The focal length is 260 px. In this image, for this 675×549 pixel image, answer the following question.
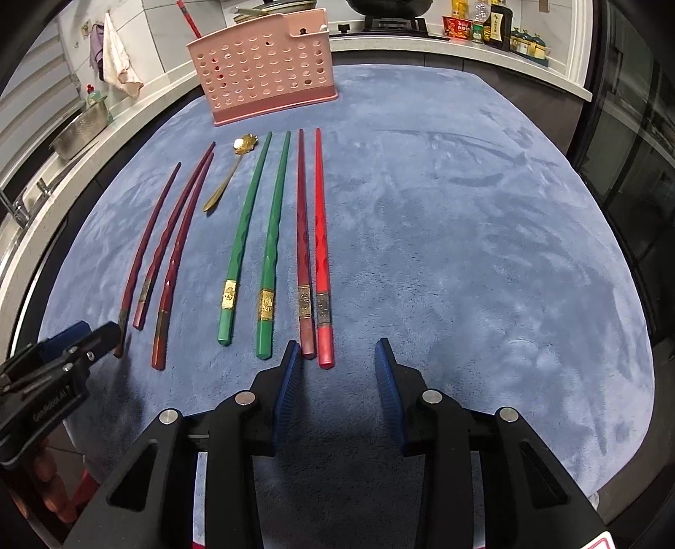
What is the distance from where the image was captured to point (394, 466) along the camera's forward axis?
9.6 centimetres

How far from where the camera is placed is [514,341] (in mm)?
117

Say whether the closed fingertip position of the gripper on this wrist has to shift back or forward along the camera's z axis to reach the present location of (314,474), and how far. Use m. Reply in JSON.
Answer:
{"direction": "back", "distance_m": 0.032}

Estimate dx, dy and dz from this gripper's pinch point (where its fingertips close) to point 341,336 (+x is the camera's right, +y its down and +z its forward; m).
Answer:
(0.000, -0.009, 0.004)

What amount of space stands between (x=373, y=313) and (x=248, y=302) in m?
0.074

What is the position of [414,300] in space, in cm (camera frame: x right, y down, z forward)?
(4.0, 0.9, 13.8)

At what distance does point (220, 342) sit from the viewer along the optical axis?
0.135 m

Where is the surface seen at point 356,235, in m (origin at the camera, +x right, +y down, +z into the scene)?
(0.011, -0.031, 0.166)

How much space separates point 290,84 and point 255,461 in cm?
39.0

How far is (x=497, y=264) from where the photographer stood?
0.142 meters

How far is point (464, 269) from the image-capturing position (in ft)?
0.470

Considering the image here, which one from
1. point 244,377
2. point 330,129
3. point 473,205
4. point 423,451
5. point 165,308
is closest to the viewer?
point 423,451

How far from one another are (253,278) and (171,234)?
107 millimetres

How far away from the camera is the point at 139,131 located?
0.389m

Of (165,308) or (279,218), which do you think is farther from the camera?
(279,218)

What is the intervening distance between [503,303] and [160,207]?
1.009 feet

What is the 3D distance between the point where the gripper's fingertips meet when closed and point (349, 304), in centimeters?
2.8

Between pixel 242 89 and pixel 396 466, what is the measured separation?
1.358 ft

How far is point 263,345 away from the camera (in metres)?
0.131

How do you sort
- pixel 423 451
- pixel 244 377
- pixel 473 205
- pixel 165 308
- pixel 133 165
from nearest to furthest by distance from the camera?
pixel 423 451
pixel 244 377
pixel 165 308
pixel 473 205
pixel 133 165

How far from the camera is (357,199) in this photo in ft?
0.600

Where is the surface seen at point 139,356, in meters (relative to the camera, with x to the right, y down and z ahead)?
(-0.141, 0.051, 0.139)

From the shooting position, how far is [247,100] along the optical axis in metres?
0.278

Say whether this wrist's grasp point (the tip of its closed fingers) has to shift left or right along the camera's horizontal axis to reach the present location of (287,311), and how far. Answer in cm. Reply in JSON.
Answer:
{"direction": "left", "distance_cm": 3.0}

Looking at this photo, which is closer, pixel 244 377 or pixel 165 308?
pixel 244 377

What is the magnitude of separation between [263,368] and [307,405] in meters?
0.031

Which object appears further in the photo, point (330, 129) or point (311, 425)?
point (330, 129)
